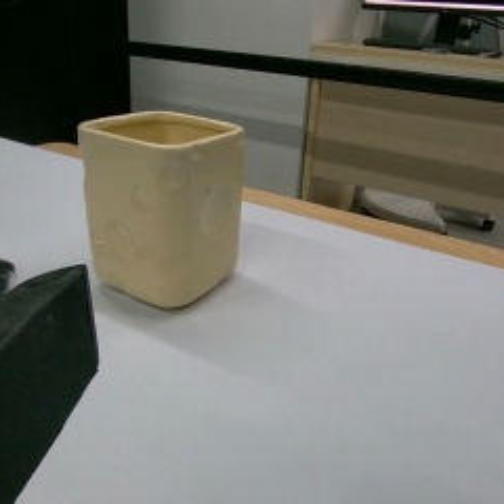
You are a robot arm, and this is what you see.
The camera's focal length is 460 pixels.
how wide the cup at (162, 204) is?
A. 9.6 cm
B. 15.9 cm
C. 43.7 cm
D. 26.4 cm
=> A. 9.6 cm
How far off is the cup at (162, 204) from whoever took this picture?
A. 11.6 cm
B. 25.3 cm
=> B. 25.3 cm
